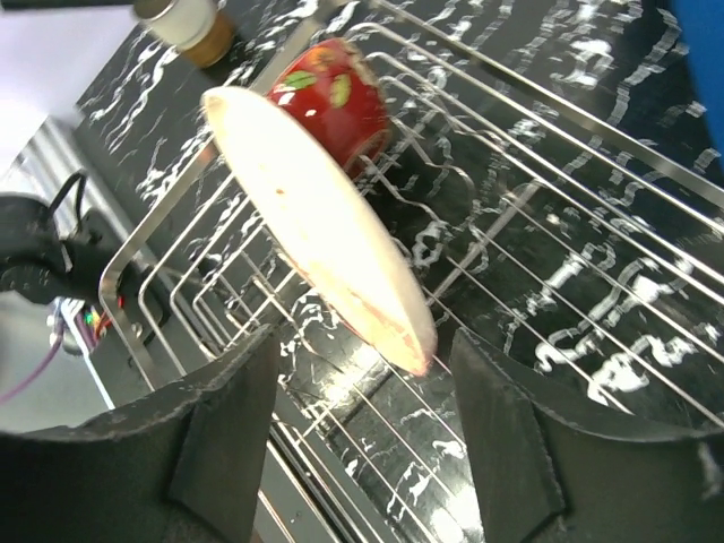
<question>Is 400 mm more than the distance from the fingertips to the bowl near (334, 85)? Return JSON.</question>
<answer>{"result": true}</answer>
